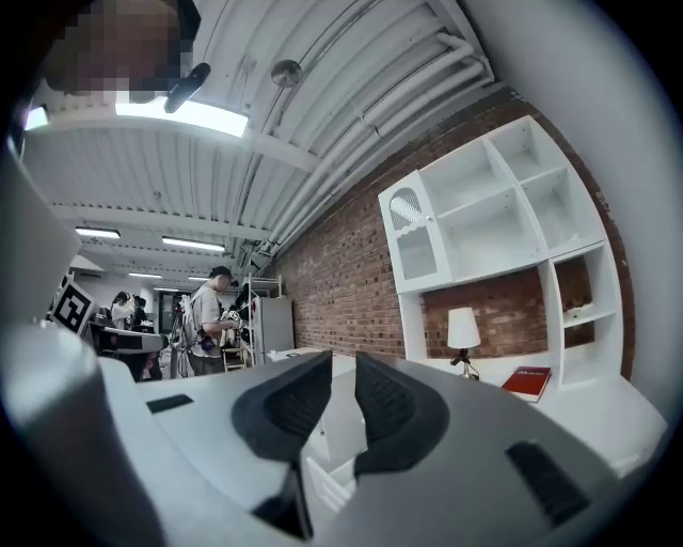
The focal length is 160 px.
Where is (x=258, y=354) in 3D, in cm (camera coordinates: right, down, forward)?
(-130.0, 120.8, 213.7)

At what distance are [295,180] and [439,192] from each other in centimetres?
179.3

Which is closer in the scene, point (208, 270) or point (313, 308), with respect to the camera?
point (313, 308)

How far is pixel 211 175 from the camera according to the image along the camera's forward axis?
153.6 centimetres

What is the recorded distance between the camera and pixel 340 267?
1.760 meters

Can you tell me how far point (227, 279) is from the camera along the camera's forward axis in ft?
4.598

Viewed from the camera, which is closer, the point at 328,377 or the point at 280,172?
the point at 328,377

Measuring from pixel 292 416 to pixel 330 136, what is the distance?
2.072 meters

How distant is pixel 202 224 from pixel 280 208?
148.1cm

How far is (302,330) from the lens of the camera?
7.732ft

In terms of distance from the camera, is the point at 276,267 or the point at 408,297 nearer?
the point at 408,297

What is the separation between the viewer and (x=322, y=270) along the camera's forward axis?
6.652 ft

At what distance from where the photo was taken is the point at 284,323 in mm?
2408

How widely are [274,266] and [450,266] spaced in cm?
372.0

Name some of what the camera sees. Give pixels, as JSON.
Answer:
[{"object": "panel light", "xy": [183, 115]}]

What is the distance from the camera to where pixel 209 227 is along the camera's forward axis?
2337 mm

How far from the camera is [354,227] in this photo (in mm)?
1635

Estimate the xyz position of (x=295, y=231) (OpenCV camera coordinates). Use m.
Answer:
(-0.776, -0.680, 2.429)
